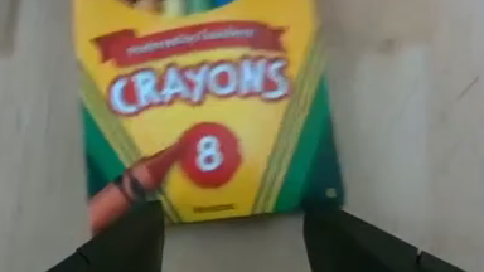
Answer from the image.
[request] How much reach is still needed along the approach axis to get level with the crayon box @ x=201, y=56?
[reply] For the fingertips to be even with the crayon box @ x=201, y=56, the arm must advance 2.2 cm.
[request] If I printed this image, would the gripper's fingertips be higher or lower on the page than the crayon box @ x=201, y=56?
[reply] The gripper's fingertips are lower in the image.
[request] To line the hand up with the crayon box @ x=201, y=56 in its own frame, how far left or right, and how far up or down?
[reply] To center the crayon box @ x=201, y=56 on the tool axis, the gripper moves 1.0 cm left and 3.9 cm up.
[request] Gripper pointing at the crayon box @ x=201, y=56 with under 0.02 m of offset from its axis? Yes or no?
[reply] no
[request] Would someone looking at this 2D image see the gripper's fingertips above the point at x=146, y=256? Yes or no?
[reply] Yes.
